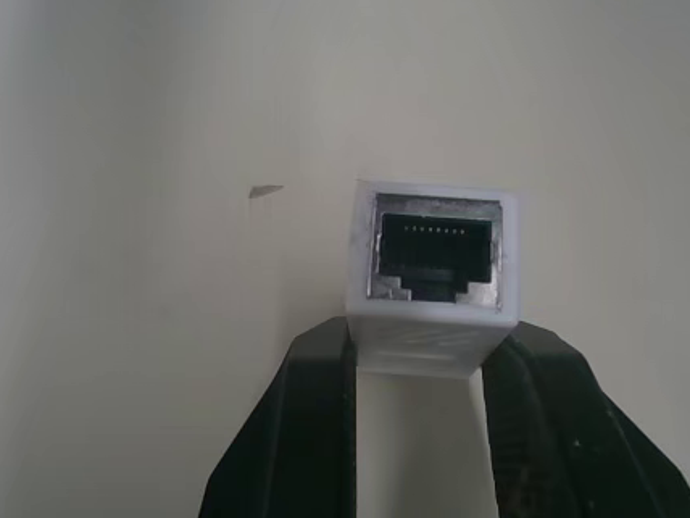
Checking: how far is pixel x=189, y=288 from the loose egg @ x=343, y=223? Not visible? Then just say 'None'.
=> None
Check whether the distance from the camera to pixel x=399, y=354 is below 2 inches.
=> no
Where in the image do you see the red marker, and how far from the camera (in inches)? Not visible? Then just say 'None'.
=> None
